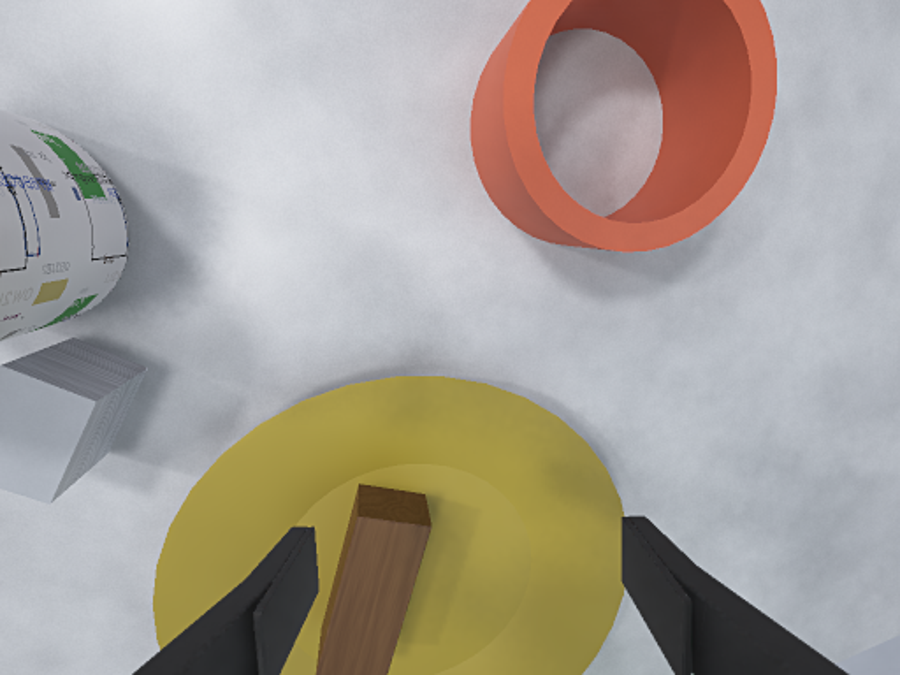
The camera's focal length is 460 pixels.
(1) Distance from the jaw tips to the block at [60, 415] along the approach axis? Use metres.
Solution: 0.043m
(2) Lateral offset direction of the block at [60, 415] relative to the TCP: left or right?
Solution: left
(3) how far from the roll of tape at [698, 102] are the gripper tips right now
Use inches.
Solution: 7.1in
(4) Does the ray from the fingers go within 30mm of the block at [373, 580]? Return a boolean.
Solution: false
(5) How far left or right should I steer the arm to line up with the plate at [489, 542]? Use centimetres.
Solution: 1.4cm to the right
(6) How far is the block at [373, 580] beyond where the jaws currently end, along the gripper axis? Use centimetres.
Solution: 8.1cm
